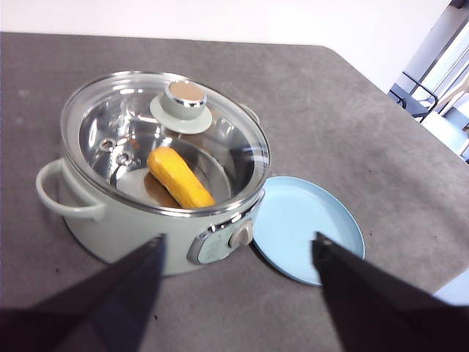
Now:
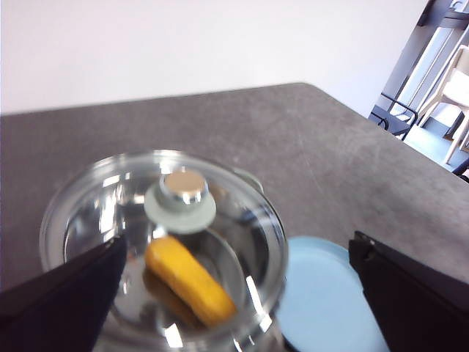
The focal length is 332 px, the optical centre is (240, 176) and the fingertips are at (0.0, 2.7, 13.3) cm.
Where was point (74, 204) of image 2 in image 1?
[92, 102]
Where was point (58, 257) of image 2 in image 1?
[74, 137]
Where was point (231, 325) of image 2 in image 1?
[210, 209]
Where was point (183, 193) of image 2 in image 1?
[184, 99]
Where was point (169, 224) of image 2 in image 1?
[169, 124]
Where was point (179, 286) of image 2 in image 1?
[173, 186]
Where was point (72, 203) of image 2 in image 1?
[91, 101]
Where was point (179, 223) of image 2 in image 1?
[178, 124]
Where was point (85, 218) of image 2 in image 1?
[100, 117]
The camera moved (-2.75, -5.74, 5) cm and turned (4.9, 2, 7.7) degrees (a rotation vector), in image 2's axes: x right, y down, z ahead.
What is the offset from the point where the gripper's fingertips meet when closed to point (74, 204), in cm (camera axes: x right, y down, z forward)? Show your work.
In image 1: (92, 102)
Lens distortion: small
Without the rotation = (92, 102) rotated by (-4.9, -2, -7.7) degrees = (73, 151)
Shift in y = 151 - 204 = -53 px
Pixels from centre = 151 - 176 = -25 px
Depth = (focal length × move down - pixels from centre × move ahead) / shift = (332 × (-5.74) - (-25) × 5) / (-53) = (-1905.68 - (-125)) / (-53) = -1780.68 / (-53) = 33.6 cm
Right of the camera ≈ -16.6 cm
Down from the camera ≈ 2.8 cm
From the fingertips = (right, down, depth) - fingertips = (-16.6, 2.8, 33.6) - (0.0, 2.7, 13.3) = (-16.6, 0.1, 20.3) cm
Would closing now pinch that exact spot? no
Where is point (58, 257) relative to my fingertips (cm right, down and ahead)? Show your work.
In image 1: (74, 137)
Lens distortion: small
Without the rotation = (74, 137) rotated by (-4.9, -2, -7.7) degrees = (58, 189)
Shift in y = 189 - 257 = -68 px
Pixels from centre = 189 - 176 = 13 px
Depth = (focal length × move down - pixels from centre × move ahead) / shift = (332 × (-5.74) - 13 × 5) / (-68) = (-1905.68 - 65) / (-68) = -1970.68 / (-68) = 29.0 cm
Right of the camera ≈ -15.7 cm
Down from the camera ≈ 7.1 cm
From the fingertips = (right, down, depth) - fingertips = (-15.7, 7.1, 29.0) - (0.0, 2.7, 13.3) = (-15.7, 4.4, 15.7) cm
Would closing now pinch that exact spot? no
